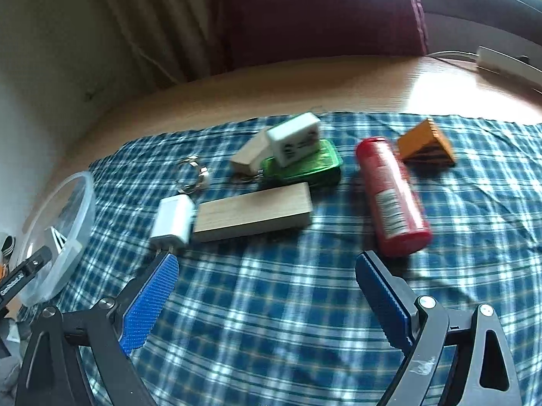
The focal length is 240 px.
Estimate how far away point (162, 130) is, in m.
0.361
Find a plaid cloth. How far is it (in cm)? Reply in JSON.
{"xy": [267, 319], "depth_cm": 13.7}
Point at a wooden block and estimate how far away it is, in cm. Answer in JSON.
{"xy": [278, 208], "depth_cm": 17.3}
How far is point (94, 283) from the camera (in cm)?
19.0
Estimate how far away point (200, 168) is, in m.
0.232
